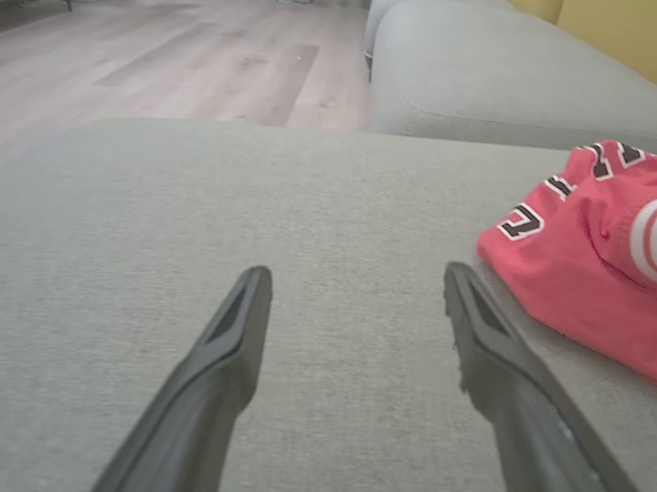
Query: Out of pixel column 360, row 305 and pixel column 117, row 406, which one is the farther away?
Result: Pixel column 360, row 305
Query: Please report the distance between the lens and pixel column 4, row 400. I need it in centimeters.
Result: Approximately 20.7 centimetres
Query: how far apart pixel column 117, row 406 and pixel column 651, row 116
I need it in centimeters.
Result: Approximately 81.5 centimetres
Query: Need the farther of pixel column 651, row 116 and pixel column 512, row 204 from the camera.
Result: Pixel column 651, row 116
